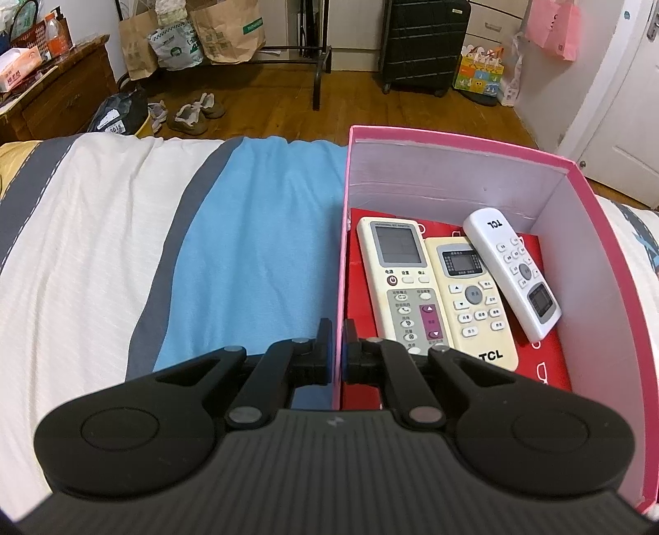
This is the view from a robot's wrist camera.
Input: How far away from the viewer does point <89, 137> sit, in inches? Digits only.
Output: 14.6
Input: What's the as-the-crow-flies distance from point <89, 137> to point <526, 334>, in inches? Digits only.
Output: 25.6
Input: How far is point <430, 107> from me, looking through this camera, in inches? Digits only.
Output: 49.5
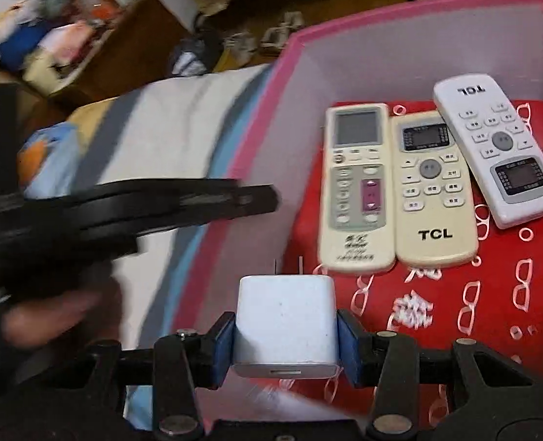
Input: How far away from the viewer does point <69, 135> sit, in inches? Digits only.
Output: 29.9
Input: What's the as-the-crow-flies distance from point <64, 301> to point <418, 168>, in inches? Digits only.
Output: 9.3
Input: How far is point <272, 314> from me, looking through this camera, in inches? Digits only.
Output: 4.9
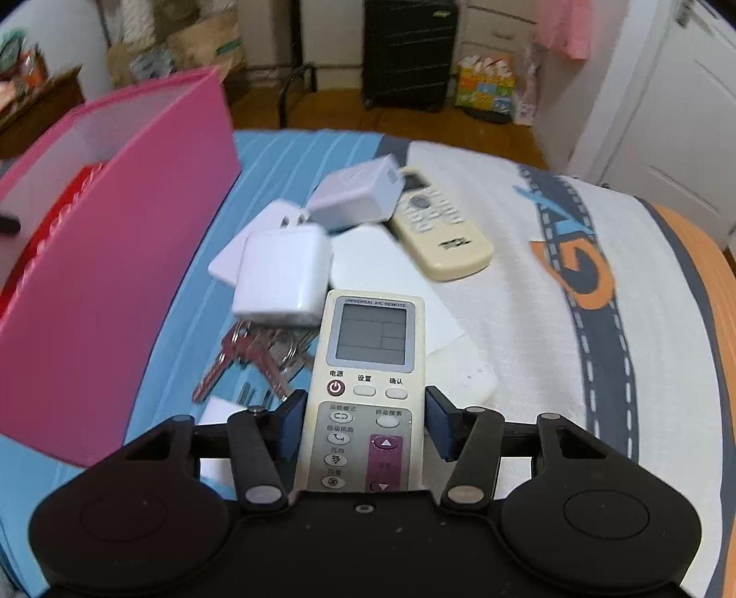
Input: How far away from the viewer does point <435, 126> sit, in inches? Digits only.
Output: 47.9
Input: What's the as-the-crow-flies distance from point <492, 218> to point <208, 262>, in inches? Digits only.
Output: 8.9
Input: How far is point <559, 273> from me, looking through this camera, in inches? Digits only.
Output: 8.9
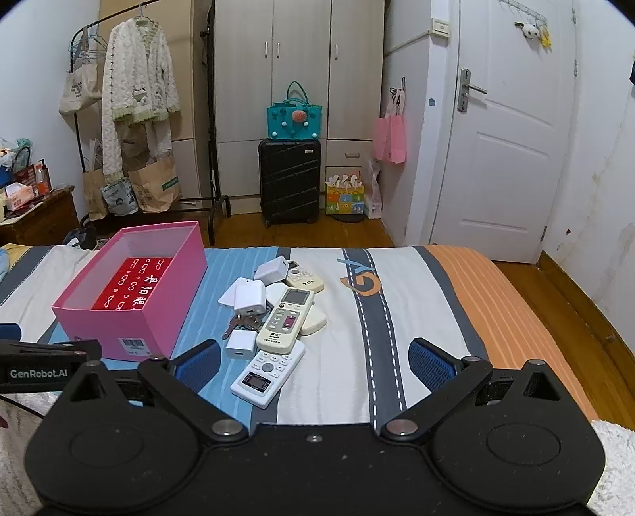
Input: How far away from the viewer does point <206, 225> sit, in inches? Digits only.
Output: 72.0
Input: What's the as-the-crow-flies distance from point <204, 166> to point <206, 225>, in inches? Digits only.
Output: 18.3
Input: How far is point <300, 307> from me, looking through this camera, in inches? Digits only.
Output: 18.6
